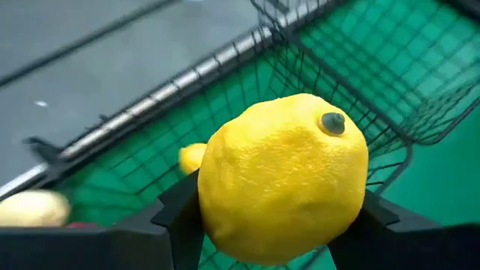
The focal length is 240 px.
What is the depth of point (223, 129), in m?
0.078
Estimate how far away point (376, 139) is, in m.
0.352
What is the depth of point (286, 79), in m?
0.401
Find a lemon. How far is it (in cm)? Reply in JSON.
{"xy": [282, 176], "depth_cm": 6.6}
